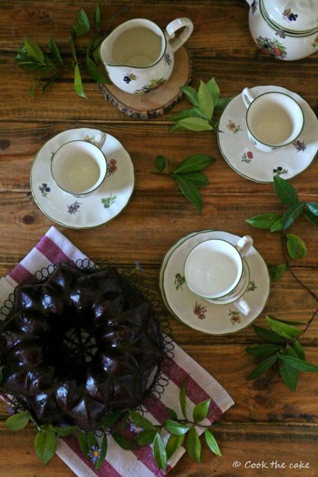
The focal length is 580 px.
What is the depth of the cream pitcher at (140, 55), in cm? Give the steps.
Opposite edges: (101, 42), (186, 42)
Actual size: about 13.9 cm
Size in the image = 186 - 101 = 85 px
Distance from the camera = focal length * actual size / size in the image = 580 * 13.9 / 85 = 94.8 cm
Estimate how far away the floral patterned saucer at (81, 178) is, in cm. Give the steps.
Opposite edges: (29, 178), (134, 178)
Actual size: about 17.7 cm
Size in the image = 134 - 29 = 105 px
Distance from the camera = focal length * actual size / size in the image = 580 * 17.7 / 105 = 97.8 cm
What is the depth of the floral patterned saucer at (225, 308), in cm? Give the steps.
Opposite edges: (158, 283), (270, 283)
Actual size: about 18.3 cm
Size in the image = 270 - 158 = 112 px
Distance from the camera = focal length * actual size / size in the image = 580 * 18.3 / 112 = 94.8 cm
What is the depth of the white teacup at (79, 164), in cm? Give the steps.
Opposite edges: (50, 168), (107, 168)
Actual size: about 9.4 cm
Size in the image = 107 - 50 = 57 px
Distance from the camera = focal length * actual size / size in the image = 580 * 9.4 / 57 = 95.6 cm
